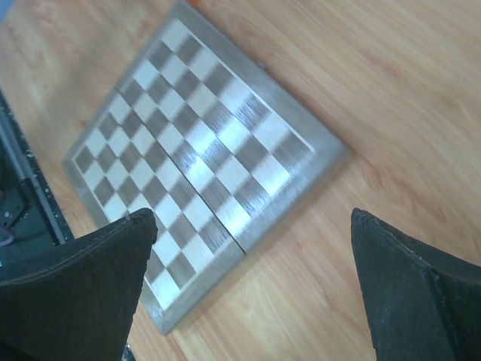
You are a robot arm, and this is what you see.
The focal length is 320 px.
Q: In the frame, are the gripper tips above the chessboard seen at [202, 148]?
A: no
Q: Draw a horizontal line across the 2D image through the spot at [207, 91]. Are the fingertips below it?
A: yes
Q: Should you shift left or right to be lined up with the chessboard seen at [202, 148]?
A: left
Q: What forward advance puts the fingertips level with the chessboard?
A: 17.3 centimetres
